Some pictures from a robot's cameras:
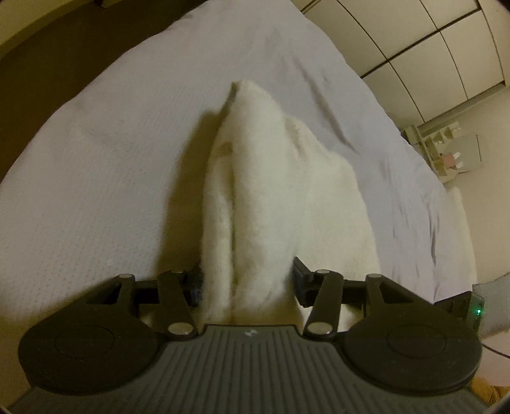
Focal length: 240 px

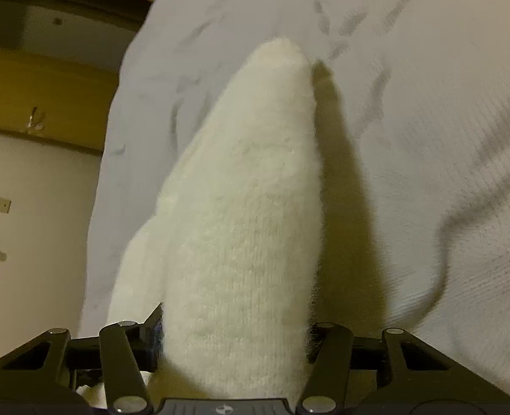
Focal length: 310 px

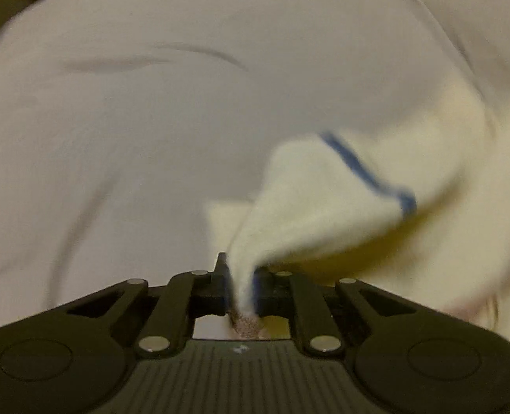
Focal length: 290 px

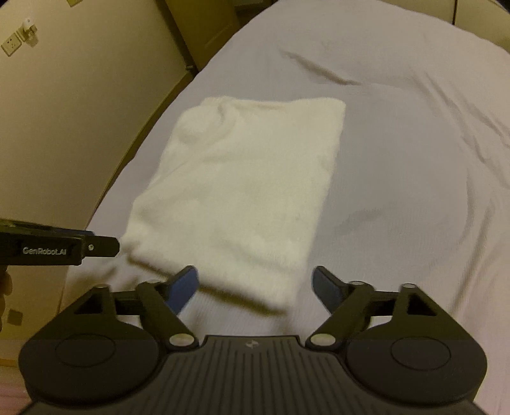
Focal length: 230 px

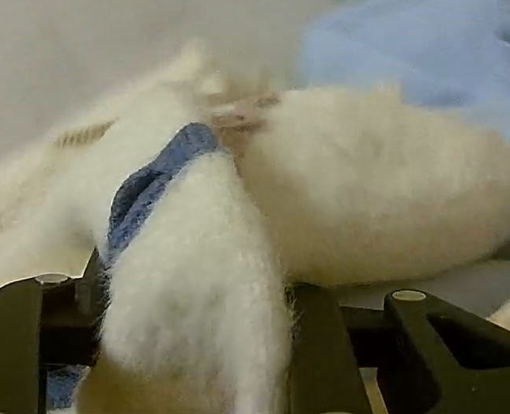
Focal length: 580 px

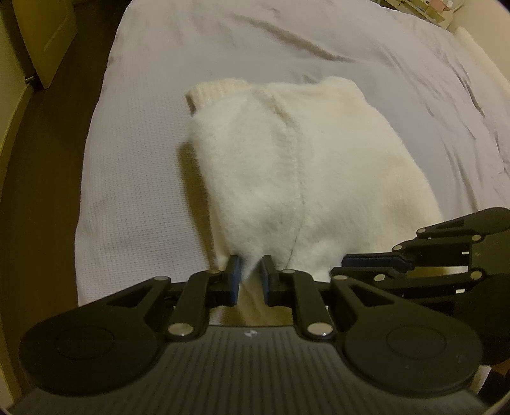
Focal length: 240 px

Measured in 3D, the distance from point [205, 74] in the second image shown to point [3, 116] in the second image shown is 177.2 cm.
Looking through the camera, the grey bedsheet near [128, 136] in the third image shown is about 32.0 cm away.
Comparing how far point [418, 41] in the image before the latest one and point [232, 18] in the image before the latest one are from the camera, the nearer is point [418, 41] in the image before the latest one.
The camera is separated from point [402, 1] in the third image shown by 33.7 cm.
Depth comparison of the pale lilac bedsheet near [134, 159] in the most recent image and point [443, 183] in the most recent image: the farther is point [443, 183] in the most recent image.
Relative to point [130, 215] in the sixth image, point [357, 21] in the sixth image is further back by 30.0 cm.
